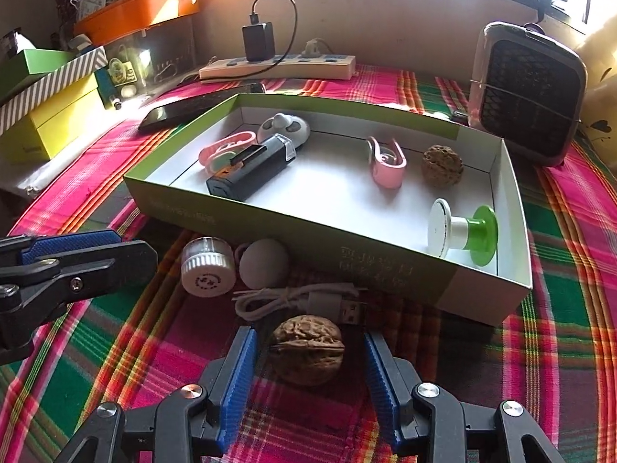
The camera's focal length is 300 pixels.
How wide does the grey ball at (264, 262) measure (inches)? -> 0.9 inches
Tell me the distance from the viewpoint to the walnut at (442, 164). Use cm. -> 17.5 centimetres
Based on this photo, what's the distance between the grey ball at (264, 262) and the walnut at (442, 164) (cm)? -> 13.4 centimetres
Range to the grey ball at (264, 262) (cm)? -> 13.4 centimetres
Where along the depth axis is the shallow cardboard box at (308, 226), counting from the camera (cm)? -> 12.7 centimetres
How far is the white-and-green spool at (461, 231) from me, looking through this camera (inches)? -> 5.1 inches
